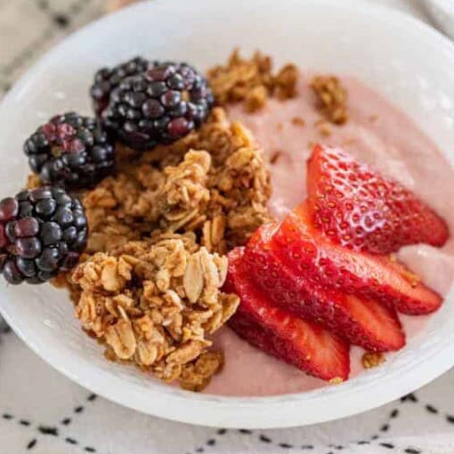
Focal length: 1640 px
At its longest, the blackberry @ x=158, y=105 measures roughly 24mm.
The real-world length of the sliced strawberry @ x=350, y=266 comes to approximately 38mm.
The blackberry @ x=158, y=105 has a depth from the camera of 361mm.
